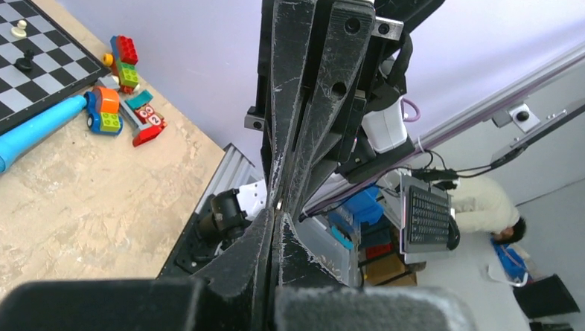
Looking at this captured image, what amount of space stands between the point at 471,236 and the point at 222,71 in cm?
282.2

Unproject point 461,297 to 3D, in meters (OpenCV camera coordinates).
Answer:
(1.326, 1.042, 2.501)

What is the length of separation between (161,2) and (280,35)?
67.9cm

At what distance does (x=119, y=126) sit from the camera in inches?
24.85

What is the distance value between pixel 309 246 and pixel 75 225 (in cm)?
62.1

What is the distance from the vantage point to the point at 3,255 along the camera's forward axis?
43.2 cm

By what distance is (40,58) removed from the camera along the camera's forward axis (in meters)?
0.59

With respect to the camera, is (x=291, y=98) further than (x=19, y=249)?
No

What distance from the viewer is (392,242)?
2.21 m

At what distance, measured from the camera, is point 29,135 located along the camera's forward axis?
0.50 m

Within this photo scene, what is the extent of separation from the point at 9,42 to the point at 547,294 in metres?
3.02

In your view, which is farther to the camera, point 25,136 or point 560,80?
point 560,80

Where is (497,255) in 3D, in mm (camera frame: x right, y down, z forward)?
(1685, 739, 2609)

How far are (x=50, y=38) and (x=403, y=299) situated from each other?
2.693 ft

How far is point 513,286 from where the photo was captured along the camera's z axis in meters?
2.36

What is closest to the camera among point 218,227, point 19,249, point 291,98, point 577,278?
point 291,98

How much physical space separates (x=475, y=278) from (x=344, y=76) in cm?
293.5

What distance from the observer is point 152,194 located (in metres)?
0.66

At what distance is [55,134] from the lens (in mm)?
564

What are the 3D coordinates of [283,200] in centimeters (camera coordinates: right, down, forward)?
(-0.4, 1.7, 15.7)

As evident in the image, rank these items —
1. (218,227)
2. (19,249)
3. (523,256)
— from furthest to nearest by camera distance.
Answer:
(523,256) → (218,227) → (19,249)

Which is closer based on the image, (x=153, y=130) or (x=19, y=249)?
(x=19, y=249)

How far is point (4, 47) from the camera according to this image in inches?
21.73
